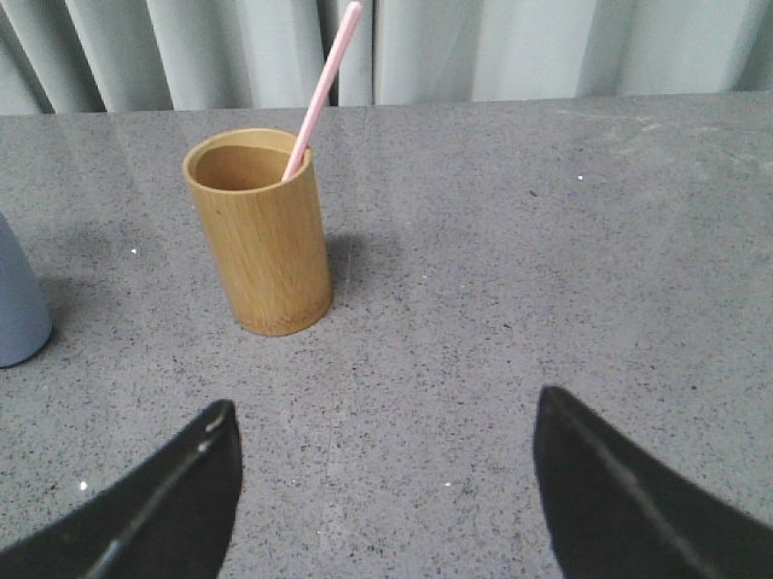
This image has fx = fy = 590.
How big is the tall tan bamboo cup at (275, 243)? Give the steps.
Physical size: about 14.7 cm
Opposite edges: (236, 131), (305, 327)
Apparent size = sqrt((305 - 236)^2 + (327 - 131)^2) = 208 px
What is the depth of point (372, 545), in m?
0.325
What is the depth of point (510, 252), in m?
0.500
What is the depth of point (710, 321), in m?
0.433
